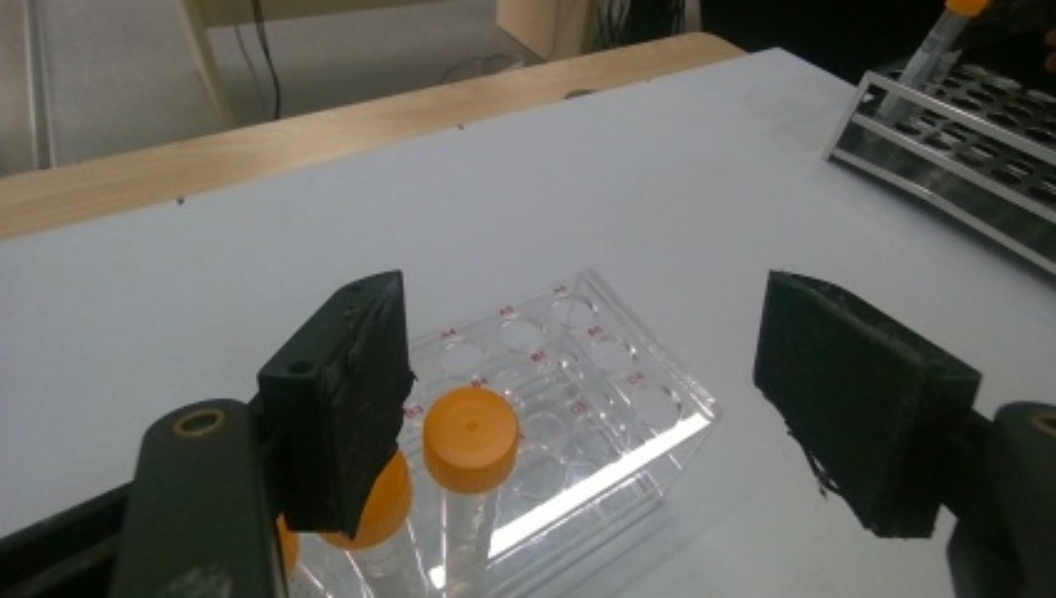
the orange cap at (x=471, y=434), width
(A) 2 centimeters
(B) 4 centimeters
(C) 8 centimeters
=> A
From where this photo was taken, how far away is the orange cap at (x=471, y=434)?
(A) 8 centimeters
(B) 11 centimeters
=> B
